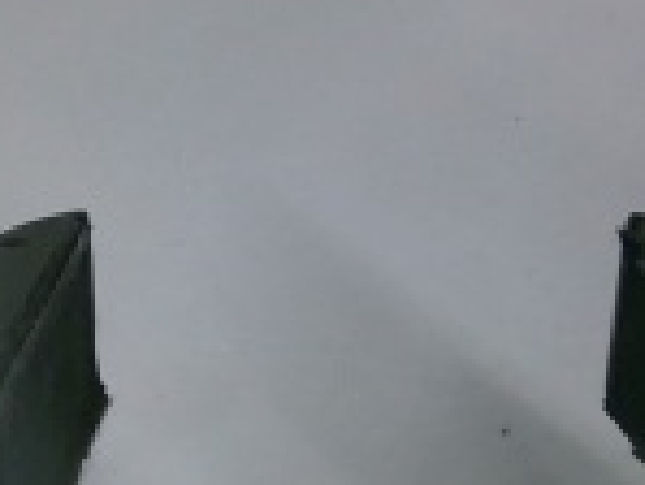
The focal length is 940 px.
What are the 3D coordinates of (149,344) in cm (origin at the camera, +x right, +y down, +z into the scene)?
(-2.8, 1.7, 15.2)

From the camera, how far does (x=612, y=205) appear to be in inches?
5.99

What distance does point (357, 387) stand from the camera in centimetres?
14.3

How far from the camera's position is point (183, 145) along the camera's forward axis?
0.171 meters

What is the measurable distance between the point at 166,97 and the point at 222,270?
0.040m

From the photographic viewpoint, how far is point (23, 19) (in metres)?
0.194

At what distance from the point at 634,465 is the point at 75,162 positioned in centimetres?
10.8

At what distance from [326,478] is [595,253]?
0.054 metres

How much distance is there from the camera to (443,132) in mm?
164

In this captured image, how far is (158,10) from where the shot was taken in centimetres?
18.9

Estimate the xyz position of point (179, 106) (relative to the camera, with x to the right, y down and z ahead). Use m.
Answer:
(-0.027, -0.026, 0.176)

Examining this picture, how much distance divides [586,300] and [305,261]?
0.146 feet

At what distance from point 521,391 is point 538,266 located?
0.021m

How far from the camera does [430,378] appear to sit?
14.2 cm

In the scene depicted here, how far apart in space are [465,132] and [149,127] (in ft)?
0.191

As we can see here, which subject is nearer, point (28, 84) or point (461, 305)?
point (461, 305)

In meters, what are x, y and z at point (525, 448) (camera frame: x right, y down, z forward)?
(0.029, 0.029, 0.135)

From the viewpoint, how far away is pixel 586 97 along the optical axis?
16.3cm

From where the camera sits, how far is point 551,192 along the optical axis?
155mm

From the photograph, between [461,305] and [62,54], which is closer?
[461,305]
